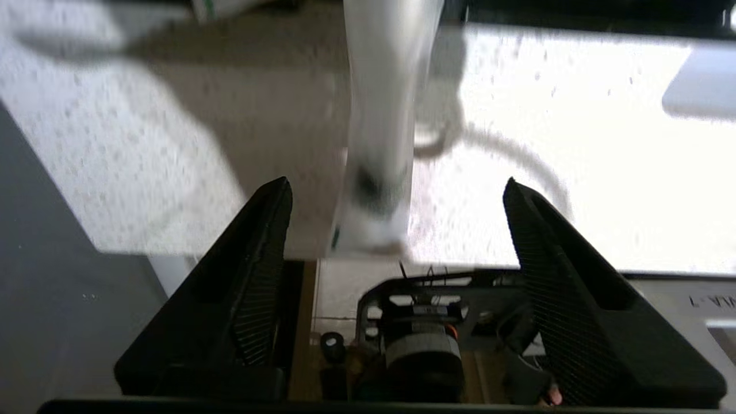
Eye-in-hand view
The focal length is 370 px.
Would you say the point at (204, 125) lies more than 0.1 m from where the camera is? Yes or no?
Yes
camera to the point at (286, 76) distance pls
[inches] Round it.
7 in
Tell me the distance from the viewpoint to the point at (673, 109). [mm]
198 mm
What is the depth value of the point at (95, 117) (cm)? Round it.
19 cm
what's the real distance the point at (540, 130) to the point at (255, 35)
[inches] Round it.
6 in
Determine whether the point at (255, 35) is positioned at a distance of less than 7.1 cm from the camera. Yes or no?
No
